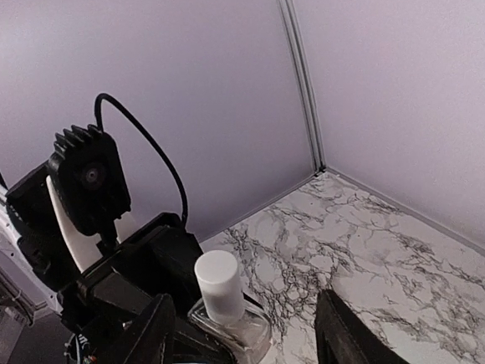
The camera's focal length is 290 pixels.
If I'm the end effector, what's the offset to the cap located at [220, 284] from my fingertips in cm?
Approximately 0.8 centimeters to the left, 1.3 centimeters up and 0.0 centimeters forward.
